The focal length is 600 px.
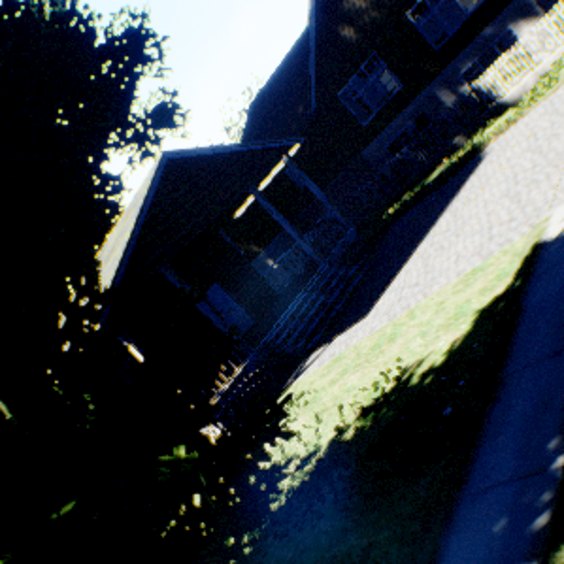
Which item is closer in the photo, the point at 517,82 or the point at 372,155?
the point at 517,82

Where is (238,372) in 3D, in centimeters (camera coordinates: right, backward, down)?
(-117, -1611, 251)

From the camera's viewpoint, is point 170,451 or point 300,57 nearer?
point 170,451

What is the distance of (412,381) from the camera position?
908 cm

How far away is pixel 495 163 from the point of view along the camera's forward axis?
17.3 m

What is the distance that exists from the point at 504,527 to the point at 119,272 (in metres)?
12.1

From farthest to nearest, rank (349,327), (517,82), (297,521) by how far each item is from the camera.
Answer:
1. (517,82)
2. (349,327)
3. (297,521)

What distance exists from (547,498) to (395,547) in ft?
6.07

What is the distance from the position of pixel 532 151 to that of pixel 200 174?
9399mm

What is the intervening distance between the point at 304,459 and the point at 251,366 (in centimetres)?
674

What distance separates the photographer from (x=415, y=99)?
101 ft

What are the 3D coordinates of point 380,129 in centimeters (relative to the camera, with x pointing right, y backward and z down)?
(499, -3236, -747)

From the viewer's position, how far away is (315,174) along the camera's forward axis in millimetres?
41302

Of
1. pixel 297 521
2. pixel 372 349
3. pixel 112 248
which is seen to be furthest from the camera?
pixel 112 248

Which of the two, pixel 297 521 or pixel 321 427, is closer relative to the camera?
pixel 297 521

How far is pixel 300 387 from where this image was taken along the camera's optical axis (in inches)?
563

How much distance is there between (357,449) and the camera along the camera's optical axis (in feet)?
27.8

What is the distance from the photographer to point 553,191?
36.5 feet

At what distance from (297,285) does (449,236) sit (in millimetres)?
8748

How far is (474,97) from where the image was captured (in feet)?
96.8

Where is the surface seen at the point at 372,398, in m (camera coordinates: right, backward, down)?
(1.49, -9.70, 1.95)

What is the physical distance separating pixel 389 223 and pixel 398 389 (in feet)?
51.3

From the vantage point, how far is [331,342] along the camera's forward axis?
15561 millimetres
